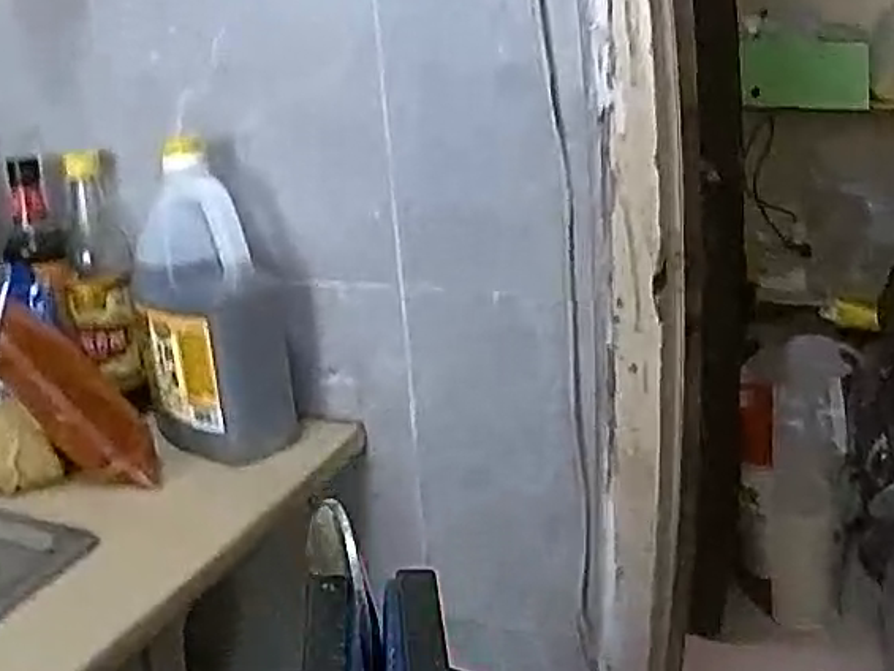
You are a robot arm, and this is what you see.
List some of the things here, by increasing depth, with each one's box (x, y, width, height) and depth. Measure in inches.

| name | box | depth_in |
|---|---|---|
| large plastic jug | [133, 135, 166, 329] | 28.8 |
| dark glass bottle | [2, 155, 69, 177] | 33.8 |

